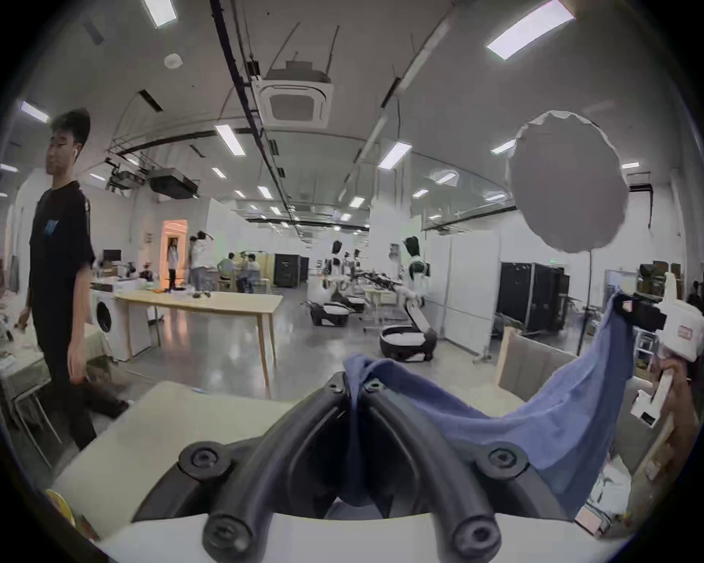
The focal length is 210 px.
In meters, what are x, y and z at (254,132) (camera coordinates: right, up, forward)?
(-1.880, 2.900, 3.105)

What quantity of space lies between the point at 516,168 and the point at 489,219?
7.678 metres

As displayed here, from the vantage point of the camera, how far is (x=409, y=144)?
10.475 ft

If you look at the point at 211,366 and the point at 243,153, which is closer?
the point at 211,366

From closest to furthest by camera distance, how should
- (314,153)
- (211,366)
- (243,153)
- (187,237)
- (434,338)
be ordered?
(211,366), (434,338), (243,153), (187,237), (314,153)

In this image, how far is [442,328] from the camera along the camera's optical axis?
10.901 feet

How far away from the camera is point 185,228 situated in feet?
17.257

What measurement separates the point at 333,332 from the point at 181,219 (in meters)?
6.264

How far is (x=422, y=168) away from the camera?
662.3 cm

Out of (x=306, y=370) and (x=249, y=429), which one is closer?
(x=249, y=429)

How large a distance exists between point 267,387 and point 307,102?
3372 mm

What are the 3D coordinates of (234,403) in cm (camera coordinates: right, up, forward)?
(-55.8, -58.1, 78.6)

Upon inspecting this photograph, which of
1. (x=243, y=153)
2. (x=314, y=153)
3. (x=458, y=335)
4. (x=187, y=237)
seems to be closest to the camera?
(x=458, y=335)

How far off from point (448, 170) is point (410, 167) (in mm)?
1974

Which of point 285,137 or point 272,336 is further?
point 285,137

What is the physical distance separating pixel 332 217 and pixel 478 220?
6267 millimetres

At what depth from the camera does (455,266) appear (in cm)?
309.3

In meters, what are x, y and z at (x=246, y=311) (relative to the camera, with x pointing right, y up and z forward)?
(-0.816, -0.230, 1.486)

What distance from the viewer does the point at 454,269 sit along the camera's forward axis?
10.197 feet

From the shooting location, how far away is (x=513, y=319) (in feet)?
10.320

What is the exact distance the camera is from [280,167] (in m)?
7.380

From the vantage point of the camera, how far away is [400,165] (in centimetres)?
572.5

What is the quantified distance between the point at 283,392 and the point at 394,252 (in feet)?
16.272
